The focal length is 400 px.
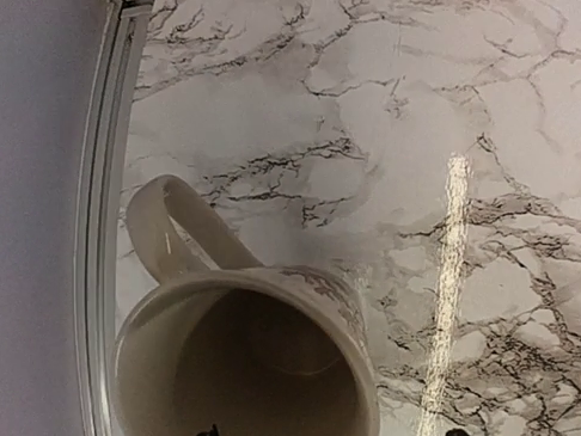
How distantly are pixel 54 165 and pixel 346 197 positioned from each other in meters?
0.246

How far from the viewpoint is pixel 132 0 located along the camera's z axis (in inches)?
12.21

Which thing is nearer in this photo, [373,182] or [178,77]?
[373,182]

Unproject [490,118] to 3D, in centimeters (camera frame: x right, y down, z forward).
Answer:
(12.6, -6.5, 23.0)

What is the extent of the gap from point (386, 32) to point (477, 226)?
14.0 centimetres

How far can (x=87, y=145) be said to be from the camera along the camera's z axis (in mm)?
314

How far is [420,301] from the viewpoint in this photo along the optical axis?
23.6 centimetres

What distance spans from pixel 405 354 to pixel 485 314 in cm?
5.7

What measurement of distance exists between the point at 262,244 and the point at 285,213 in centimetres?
2.5

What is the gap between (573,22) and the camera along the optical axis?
0.714 feet

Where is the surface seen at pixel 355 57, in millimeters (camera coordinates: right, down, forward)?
(41, -106, 250)

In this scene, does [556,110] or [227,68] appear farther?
[227,68]

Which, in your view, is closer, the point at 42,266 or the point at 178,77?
the point at 178,77

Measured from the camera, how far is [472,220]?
9.08 inches

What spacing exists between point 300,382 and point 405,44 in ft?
0.742

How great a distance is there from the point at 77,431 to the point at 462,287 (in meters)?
0.364

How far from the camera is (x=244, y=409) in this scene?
0.604 feet

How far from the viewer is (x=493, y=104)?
0.230m

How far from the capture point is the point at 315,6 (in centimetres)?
25.7

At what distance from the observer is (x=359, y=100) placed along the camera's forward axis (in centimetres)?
24.8

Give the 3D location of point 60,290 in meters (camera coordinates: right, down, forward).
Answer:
(-0.205, 0.061, 0.315)
